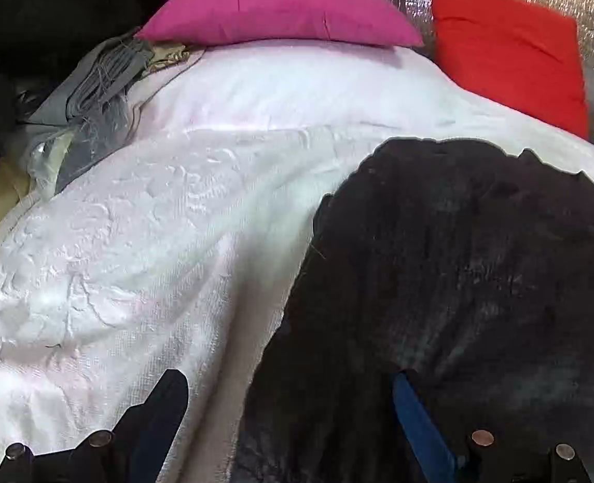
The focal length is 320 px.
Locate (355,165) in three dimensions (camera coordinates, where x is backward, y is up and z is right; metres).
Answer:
(-0.291, 0.072, 0.055)

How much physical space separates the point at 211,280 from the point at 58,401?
133 mm

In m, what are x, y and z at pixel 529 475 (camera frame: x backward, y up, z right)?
(-0.045, -0.053, 0.058)

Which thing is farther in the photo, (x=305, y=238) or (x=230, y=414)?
(x=305, y=238)

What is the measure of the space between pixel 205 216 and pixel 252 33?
1.061 feet

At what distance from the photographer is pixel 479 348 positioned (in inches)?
4.06

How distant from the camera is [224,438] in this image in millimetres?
131

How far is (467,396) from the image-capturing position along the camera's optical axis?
3.59 inches

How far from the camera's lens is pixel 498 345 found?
0.333ft

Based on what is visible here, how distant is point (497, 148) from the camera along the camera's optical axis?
0.23m

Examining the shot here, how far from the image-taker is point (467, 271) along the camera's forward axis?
0.13m

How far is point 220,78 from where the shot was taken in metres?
0.42

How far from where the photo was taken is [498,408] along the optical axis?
8.4cm

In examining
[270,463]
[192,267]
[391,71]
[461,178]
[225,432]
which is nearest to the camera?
[270,463]

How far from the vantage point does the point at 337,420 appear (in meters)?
0.09

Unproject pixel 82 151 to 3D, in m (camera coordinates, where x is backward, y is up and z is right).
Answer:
(-0.361, 0.138, -0.295)

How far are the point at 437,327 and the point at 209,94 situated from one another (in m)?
0.44

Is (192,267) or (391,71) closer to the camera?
(192,267)

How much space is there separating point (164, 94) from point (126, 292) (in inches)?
14.26

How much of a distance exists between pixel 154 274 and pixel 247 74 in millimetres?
337

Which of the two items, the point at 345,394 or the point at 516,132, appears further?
the point at 516,132

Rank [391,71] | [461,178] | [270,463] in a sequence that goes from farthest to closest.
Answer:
[391,71] → [461,178] → [270,463]

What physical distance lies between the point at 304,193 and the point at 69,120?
34.8cm
